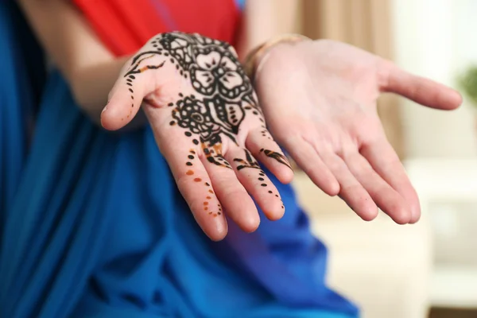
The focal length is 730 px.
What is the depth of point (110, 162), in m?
0.668
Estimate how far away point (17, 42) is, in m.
0.739
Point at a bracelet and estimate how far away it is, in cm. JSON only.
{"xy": [265, 49], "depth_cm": 63.4}
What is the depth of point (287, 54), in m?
0.621
